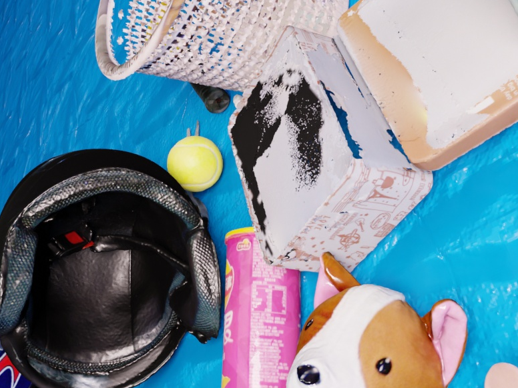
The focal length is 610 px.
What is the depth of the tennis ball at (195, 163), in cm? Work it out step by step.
Endpoints: (195, 135), (195, 192)
Actual span ~ 6.7 cm
Span in pixels = 192 - 135 = 57 px
Distance = focal length * actual span / span in pixels = 610 * 6.7 / 57 = 71.7 cm
